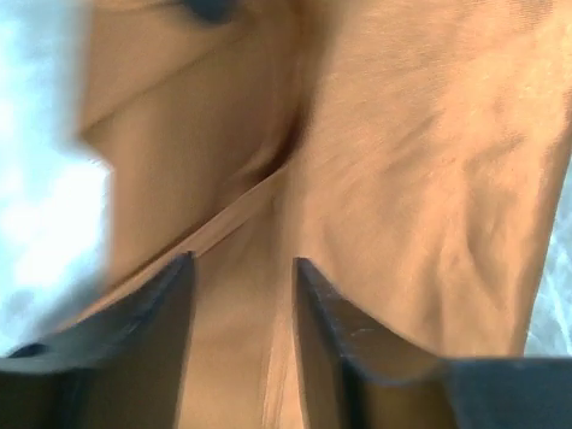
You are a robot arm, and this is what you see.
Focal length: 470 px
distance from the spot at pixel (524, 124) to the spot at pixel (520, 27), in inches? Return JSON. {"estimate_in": 1.5}
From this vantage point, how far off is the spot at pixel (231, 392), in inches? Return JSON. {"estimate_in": 8.2}
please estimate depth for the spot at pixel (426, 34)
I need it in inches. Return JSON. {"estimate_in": 6.9}
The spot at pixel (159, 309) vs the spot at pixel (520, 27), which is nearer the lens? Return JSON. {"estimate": "spot at pixel (159, 309)"}
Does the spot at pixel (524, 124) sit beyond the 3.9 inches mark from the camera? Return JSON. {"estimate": true}
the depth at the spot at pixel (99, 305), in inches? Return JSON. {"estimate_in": 7.4}
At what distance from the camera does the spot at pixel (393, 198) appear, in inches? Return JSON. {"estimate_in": 7.6}
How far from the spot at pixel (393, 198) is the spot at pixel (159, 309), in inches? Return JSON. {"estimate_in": 4.7}
